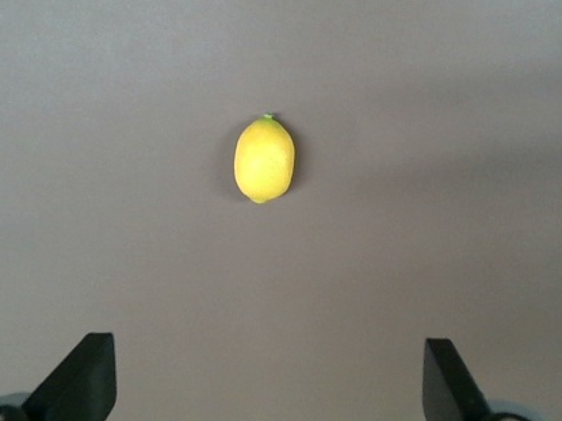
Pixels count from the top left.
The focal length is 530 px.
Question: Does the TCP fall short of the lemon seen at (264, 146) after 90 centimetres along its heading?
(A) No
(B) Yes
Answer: A

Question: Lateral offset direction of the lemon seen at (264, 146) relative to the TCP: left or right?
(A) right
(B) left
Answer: B

